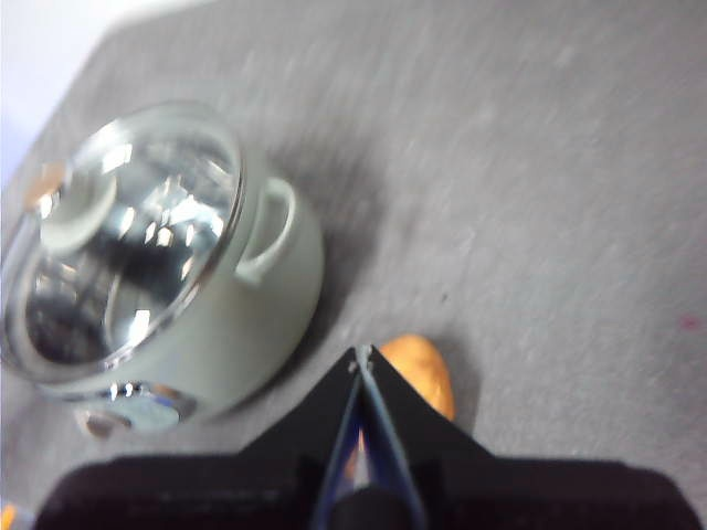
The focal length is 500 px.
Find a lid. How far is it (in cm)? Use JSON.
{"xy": [152, 232], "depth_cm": 46.8}
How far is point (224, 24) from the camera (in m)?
0.754
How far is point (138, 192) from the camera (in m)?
0.452
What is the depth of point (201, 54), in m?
0.740
